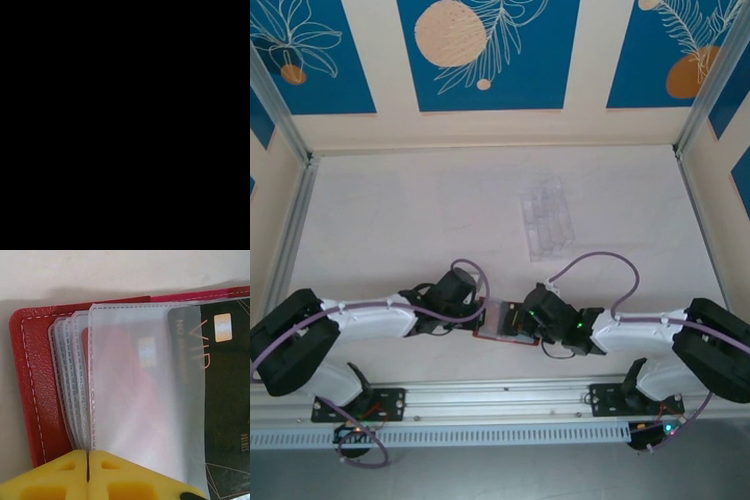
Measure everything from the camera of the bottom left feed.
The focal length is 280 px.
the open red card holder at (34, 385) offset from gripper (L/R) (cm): 2 to the left
